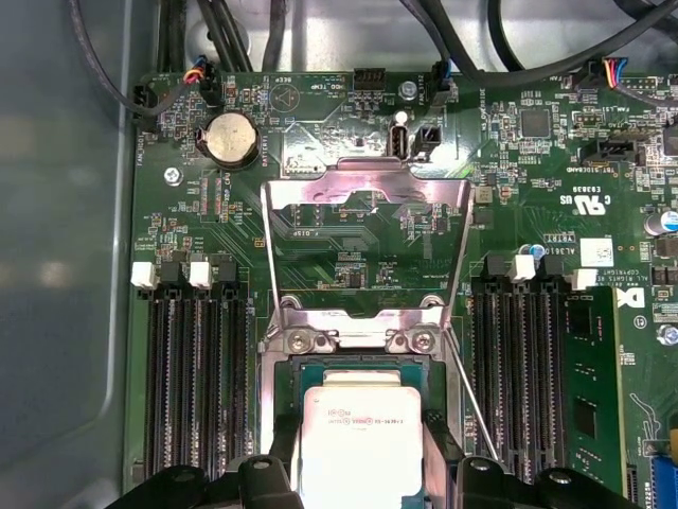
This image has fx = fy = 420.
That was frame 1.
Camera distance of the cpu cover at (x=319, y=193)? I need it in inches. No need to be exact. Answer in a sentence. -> The camera depth at the cpu cover at (x=319, y=193) is 7 inches.
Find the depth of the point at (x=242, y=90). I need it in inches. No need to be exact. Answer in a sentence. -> Measured from the camera, the point at (x=242, y=90) is 7 inches away.
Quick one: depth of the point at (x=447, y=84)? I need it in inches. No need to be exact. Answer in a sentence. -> The point at (x=447, y=84) appears at a camera distance of 6 inches.
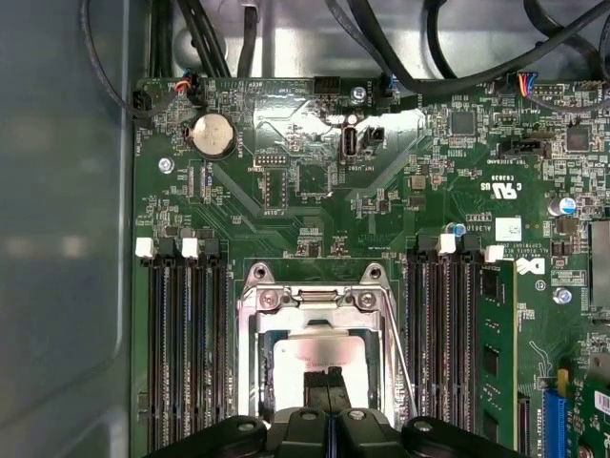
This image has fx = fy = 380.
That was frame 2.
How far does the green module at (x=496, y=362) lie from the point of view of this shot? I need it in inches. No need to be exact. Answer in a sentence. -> The range from the camera to the green module at (x=496, y=362) is 6 inches.
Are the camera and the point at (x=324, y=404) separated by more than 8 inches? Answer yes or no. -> no
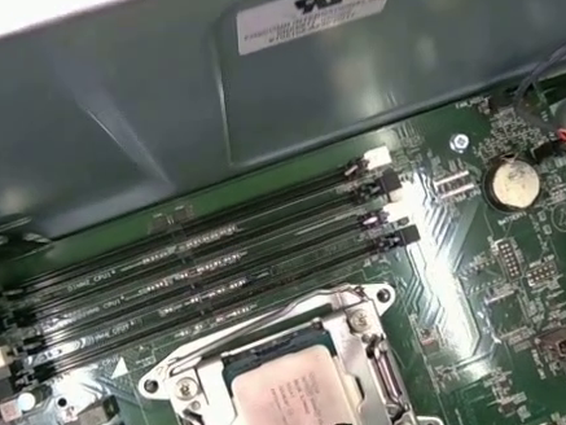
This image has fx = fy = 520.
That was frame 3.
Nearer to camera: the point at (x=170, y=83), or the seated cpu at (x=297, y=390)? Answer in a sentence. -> Checking the point at (x=170, y=83) against the seated cpu at (x=297, y=390), the one with less depth is the point at (x=170, y=83).
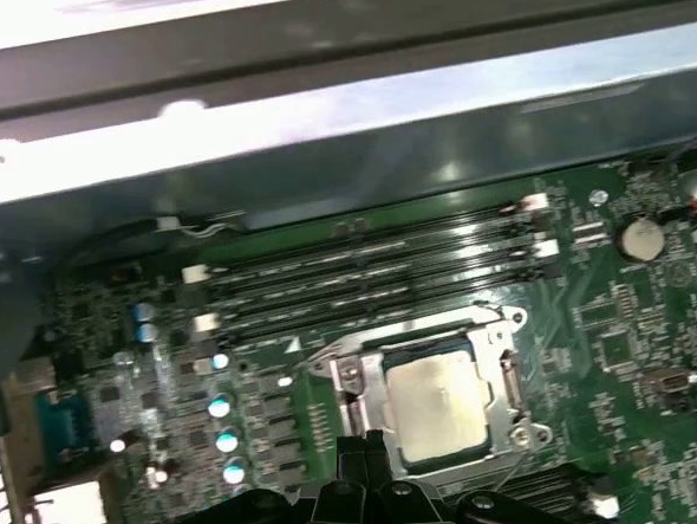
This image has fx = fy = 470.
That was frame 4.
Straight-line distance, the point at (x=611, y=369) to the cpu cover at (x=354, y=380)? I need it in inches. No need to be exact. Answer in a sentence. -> The straight-line distance between the point at (x=611, y=369) and the cpu cover at (x=354, y=380) is 5 inches.
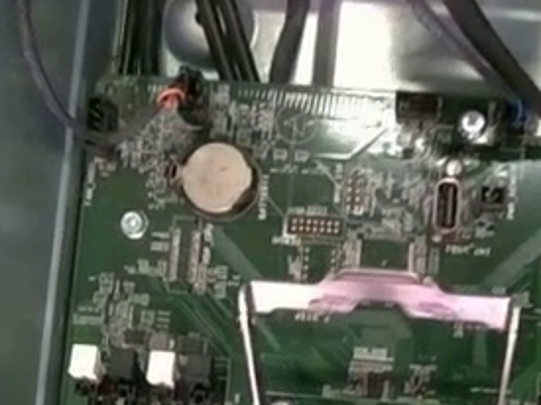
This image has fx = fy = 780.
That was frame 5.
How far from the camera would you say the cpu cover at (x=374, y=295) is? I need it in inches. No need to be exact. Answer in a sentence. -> The camera sees the cpu cover at (x=374, y=295) at a depth of 9 inches.
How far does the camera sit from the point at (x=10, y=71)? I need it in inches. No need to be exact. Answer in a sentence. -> Seen from the camera, the point at (x=10, y=71) lies at a depth of 8 inches.
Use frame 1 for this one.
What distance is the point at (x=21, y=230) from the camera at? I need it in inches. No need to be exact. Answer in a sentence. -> The depth of the point at (x=21, y=230) is 4 inches.
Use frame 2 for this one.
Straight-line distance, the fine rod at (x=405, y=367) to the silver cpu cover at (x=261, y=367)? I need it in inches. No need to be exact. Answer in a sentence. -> distance from the fine rod at (x=405, y=367) to the silver cpu cover at (x=261, y=367) is roughly 3 inches
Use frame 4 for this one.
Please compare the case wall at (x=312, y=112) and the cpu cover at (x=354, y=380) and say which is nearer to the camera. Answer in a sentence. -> In the comparison between the case wall at (x=312, y=112) and the cpu cover at (x=354, y=380), the closer to the camera is the case wall.
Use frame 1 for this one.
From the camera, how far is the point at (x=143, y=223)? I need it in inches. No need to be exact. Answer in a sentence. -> From the lens, the point at (x=143, y=223) is about 7 inches away.
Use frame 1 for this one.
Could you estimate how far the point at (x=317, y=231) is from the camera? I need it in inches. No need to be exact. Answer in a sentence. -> Looking through the camera, the point at (x=317, y=231) is about 7 inches away.
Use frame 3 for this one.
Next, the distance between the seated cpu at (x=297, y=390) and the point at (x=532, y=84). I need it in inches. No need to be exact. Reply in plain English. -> Straight-line distance, the seated cpu at (x=297, y=390) to the point at (x=532, y=84): 6 inches.
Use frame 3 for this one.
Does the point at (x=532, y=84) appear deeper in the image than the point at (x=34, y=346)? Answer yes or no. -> yes
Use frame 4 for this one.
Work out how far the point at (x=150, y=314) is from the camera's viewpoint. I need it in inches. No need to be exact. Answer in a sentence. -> The distance between the camera and the point at (x=150, y=314) comes out to 8 inches.
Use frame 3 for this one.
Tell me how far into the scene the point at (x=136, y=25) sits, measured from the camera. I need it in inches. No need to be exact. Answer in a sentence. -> The estimated depth of the point at (x=136, y=25) from the camera is 3 inches.
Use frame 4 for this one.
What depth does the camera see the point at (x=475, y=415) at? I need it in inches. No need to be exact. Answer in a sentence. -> Seen from the camera, the point at (x=475, y=415) lies at a depth of 8 inches.
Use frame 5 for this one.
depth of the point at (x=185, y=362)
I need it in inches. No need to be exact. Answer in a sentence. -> The point at (x=185, y=362) sits 8 inches from the camera.
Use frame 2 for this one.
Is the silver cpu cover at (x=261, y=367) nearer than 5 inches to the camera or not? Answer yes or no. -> no
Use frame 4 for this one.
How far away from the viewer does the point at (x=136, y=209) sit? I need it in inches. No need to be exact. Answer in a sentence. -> The point at (x=136, y=209) appears at a camera distance of 5 inches.
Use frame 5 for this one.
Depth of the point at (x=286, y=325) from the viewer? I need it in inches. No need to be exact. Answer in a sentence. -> The distance from the camera to the point at (x=286, y=325) is 9 inches.
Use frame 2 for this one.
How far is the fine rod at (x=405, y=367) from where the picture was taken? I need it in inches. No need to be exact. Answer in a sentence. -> The fine rod at (x=405, y=367) lies at roughly 7 inches from the camera.
